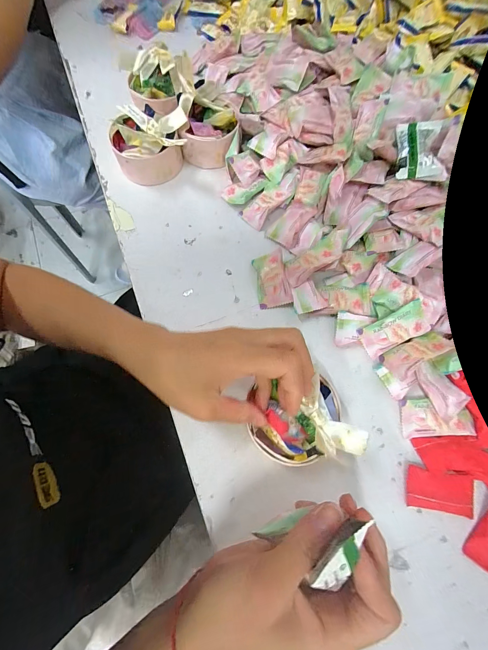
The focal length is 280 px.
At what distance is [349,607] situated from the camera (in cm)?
15.4

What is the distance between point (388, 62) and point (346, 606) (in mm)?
527

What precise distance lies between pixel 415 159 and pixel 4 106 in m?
0.77

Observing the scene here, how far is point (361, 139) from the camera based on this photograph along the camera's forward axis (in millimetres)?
342

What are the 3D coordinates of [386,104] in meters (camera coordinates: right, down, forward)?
(0.167, -0.258, 0.321)

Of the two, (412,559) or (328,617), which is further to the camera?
(412,559)

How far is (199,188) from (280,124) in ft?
0.45

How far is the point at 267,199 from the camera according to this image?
34.5 cm

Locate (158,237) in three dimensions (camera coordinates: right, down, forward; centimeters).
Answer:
(-10.7, -10.9, 34.3)

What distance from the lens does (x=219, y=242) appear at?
0.34 metres

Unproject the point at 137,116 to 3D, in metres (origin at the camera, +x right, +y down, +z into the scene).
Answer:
(-0.130, -0.253, 0.334)

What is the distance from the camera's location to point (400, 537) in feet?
0.80

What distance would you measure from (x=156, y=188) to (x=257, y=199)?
0.452 ft

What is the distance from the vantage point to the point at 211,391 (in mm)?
196

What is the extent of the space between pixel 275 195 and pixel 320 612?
1.240 ft

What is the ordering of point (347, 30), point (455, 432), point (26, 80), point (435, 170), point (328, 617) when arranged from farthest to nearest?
point (26, 80) > point (347, 30) > point (435, 170) > point (455, 432) > point (328, 617)

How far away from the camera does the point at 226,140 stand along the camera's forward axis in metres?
0.34

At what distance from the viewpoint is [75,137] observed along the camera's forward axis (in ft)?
2.00

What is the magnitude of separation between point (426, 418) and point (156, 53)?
20.80 inches

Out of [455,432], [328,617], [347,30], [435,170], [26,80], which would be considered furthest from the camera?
[26,80]

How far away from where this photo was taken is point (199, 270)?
32.6cm

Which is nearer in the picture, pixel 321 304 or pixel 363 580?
pixel 363 580

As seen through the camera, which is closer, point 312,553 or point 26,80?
point 312,553
